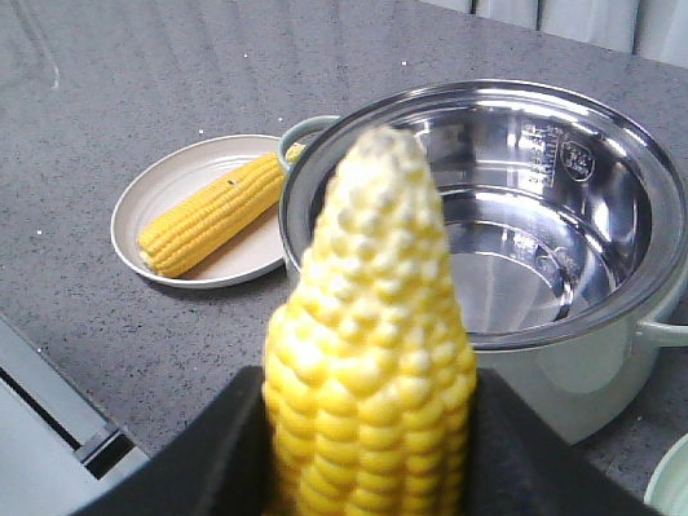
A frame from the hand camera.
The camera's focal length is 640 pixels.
Q: Depth estimate for the spot at [151, 362], please. Report lengths in cm. Roughly is fine.
A: 49 centimetres
Q: Depth estimate for the spot at [251, 150], please. Report lengths in cm. Roughly is fine.
A: 64 centimetres
Q: Depth estimate for the spot at [494, 431], please. Report lengths in cm. Roughly is fine.
A: 9 centimetres
Q: Depth estimate for the spot at [402, 436], please. Report lengths in cm. Roughly is fine.
A: 10 centimetres
Q: Depth estimate for the spot at [181, 120], please. Report lengths in cm. Roughly is fine.
A: 72 centimetres
Q: Depth estimate for the spot at [614, 131], please. Report lengths in cm. Roughly is fine.
A: 41 centimetres
Q: What is the distance between the camera and the spot at [651, 170] in cm? Roughly is fine.
A: 38 centimetres
Q: How far apart, point to point, are the spot at [181, 120] and the spot at [614, 131] in cm? Roughly is fine.
A: 48 centimetres
